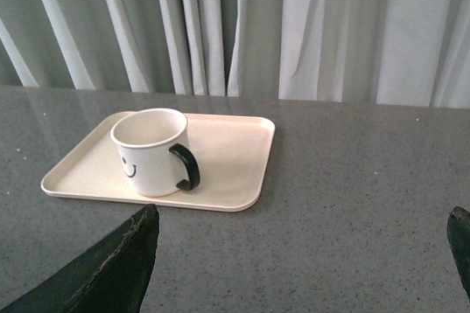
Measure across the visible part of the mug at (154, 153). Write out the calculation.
Actual size ≈ 12.0 cm
Endpoints: (145, 110), (164, 194)
Apparent size = sqrt((164 - 145)^2 + (194 - 110)^2) = 86 px
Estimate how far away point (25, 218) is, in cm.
43.4
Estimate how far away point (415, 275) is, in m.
0.355
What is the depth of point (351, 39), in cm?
62.0
